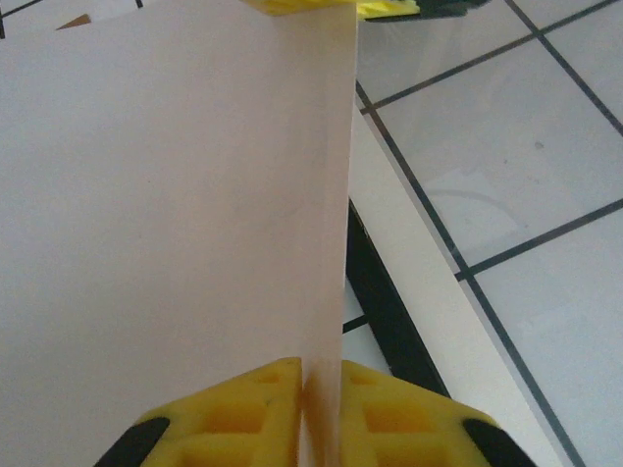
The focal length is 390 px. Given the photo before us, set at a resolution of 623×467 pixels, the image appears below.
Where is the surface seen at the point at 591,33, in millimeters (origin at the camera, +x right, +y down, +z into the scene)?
(148, -105, 205)

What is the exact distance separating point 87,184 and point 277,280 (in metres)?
0.125

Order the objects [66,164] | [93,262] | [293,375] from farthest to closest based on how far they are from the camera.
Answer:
[66,164] → [93,262] → [293,375]

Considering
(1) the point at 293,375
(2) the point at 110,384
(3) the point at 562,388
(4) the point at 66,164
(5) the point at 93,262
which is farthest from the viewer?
(4) the point at 66,164

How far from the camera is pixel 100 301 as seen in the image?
0.622 feet

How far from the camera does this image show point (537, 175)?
7.25 inches

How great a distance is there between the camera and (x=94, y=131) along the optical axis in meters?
0.225

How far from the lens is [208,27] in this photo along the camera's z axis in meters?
0.238

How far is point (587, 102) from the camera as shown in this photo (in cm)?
19.3

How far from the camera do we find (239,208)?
0.192 m

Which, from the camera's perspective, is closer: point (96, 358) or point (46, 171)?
point (96, 358)

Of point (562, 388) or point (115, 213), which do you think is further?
point (115, 213)

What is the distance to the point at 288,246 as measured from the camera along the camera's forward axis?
17.9cm

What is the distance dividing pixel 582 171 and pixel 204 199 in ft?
0.600

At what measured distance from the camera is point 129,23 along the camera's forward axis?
25.3 centimetres

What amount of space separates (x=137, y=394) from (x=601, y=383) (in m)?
0.195

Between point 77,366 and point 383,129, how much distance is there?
19.1cm

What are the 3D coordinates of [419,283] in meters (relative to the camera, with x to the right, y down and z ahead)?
(0.049, 0.022, 0.175)

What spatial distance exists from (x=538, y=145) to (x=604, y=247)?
56mm

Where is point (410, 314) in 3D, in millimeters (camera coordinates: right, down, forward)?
(43, 35, 170)

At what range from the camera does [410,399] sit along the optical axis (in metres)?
0.071

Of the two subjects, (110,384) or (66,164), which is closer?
(110,384)

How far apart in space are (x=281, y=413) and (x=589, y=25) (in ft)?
0.825
